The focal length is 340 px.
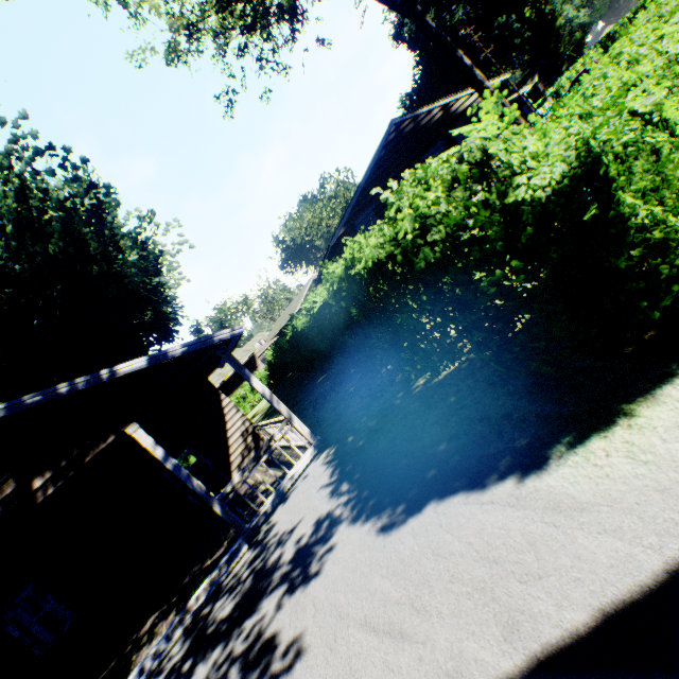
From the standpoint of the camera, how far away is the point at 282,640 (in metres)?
4.19

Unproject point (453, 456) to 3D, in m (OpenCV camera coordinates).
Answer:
(1.50, 1.54, 4.47)

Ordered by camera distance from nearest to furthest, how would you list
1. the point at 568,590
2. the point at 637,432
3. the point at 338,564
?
the point at 568,590 → the point at 637,432 → the point at 338,564

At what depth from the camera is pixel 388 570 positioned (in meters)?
3.78

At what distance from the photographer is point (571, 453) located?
3199 millimetres

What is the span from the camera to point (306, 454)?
8.56 metres

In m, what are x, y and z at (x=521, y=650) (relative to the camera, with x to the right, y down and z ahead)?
(1.24, 2.12, 2.31)

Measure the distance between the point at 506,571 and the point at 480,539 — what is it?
16.5 inches

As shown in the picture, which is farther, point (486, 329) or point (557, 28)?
point (557, 28)

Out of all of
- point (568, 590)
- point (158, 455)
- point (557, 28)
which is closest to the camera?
point (568, 590)

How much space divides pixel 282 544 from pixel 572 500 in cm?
508

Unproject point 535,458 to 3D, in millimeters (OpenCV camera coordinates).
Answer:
(1997, 1217, 3463)

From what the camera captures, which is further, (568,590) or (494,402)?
(494,402)

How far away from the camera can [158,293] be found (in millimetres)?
20500

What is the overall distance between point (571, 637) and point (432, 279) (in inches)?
127

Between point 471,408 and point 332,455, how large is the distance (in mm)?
3831

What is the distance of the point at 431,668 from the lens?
2.65 meters

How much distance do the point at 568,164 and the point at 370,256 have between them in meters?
2.05

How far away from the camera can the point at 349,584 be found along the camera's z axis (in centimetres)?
407

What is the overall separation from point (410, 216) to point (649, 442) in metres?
2.88

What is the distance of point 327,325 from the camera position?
9.88m

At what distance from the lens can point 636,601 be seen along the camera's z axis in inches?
81.7

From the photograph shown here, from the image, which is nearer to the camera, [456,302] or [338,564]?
[456,302]
